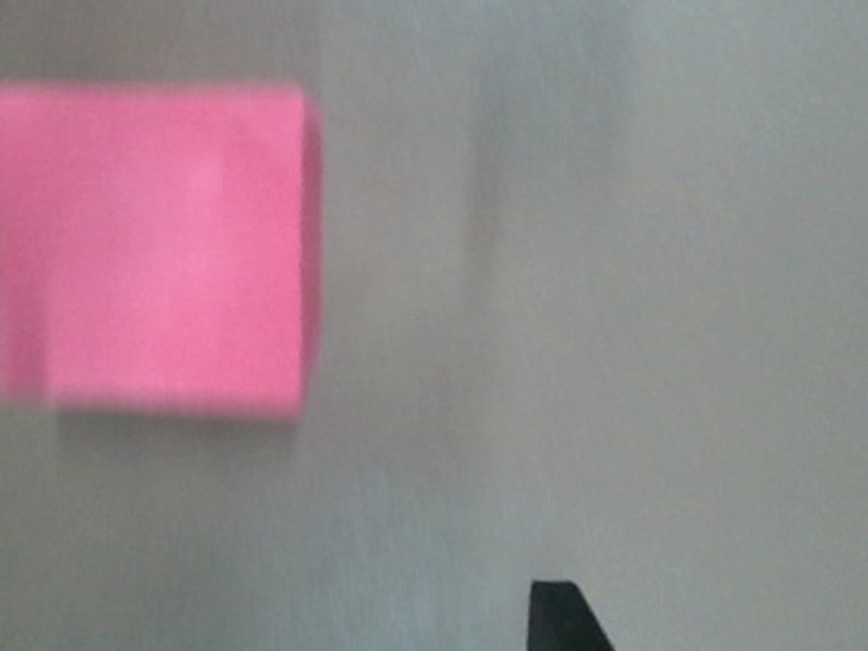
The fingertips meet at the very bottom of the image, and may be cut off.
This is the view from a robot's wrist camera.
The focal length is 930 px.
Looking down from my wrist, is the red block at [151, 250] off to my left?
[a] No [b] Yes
b

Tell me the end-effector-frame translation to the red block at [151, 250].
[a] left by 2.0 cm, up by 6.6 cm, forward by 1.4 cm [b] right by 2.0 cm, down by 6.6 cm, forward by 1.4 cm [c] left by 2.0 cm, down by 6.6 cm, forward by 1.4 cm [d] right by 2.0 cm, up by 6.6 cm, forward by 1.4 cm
a

